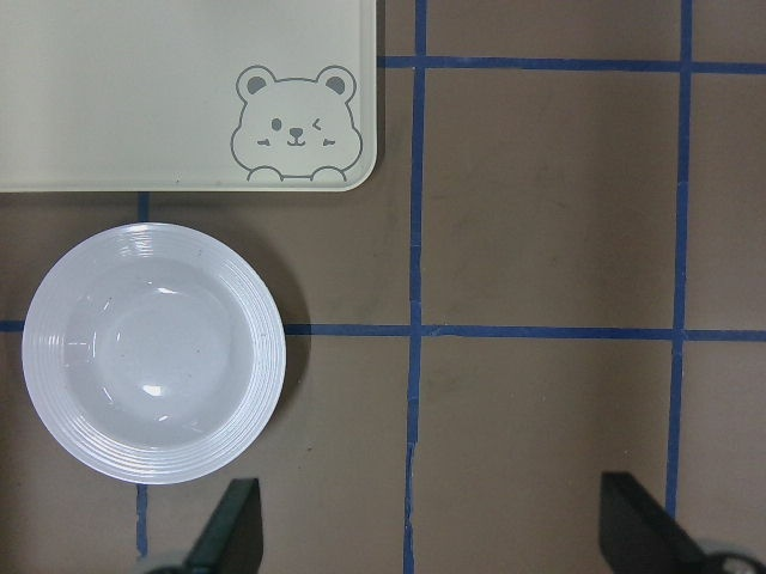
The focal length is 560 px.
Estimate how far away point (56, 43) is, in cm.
49.2
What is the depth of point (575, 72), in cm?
49.8
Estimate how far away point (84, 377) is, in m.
0.488
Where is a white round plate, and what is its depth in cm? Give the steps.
Location: (156, 335)
Opposite edges: (23, 353), (284, 353)
Size in pixels = 284 - 23 = 261 px
Real size ≈ 22.2 cm
Depth = focal length × real size / size in pixels = 560 × 22.2 / 261 = 47.6 cm
